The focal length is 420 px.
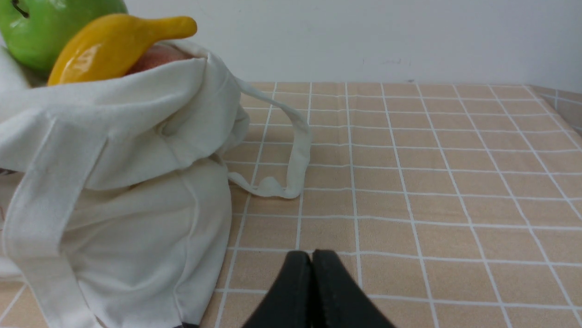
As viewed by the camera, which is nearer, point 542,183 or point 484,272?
point 484,272

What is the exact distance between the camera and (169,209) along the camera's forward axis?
0.868ft

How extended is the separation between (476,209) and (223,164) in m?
0.223

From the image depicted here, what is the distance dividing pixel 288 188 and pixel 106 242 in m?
0.184

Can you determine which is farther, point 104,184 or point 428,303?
point 428,303

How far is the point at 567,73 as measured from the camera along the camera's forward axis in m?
0.567

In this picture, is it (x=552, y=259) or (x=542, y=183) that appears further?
(x=542, y=183)

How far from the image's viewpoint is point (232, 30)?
0.555 metres

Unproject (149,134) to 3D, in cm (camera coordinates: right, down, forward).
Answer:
(-8.3, -1.7, 24.8)

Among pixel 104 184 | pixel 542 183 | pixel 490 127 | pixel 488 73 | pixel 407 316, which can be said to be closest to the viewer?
pixel 104 184

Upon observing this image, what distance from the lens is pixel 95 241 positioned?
0.233 metres

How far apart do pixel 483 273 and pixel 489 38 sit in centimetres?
36.0

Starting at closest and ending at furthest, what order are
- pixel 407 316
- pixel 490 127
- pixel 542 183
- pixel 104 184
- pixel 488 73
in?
pixel 104 184
pixel 407 316
pixel 542 183
pixel 490 127
pixel 488 73

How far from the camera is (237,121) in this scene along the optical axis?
0.343 metres

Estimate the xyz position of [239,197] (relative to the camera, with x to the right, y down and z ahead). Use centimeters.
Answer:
(-4.8, 3.1, 38.7)

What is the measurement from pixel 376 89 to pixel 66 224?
0.455m

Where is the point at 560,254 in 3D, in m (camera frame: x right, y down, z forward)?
(0.208, 0.070, 0.321)

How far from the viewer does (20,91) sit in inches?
8.32

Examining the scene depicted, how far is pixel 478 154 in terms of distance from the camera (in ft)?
1.445

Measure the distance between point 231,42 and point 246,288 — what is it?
0.366m

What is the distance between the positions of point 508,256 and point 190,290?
238mm

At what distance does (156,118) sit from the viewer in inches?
9.42

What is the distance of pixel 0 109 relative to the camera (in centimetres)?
20.7
